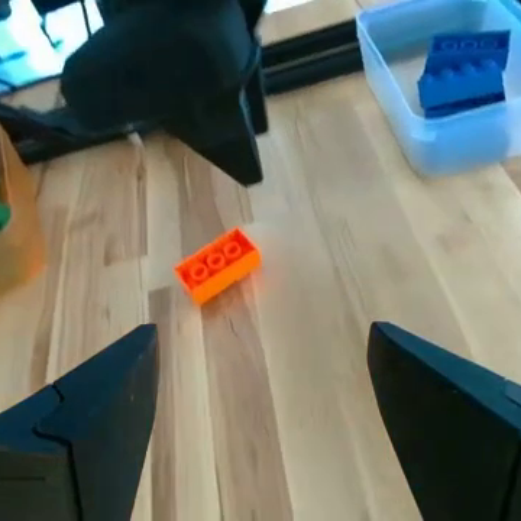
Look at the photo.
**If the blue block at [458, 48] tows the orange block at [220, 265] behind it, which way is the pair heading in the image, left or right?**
right

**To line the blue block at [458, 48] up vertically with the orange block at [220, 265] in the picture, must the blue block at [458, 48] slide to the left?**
yes

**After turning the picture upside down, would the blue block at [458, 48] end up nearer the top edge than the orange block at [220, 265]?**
no

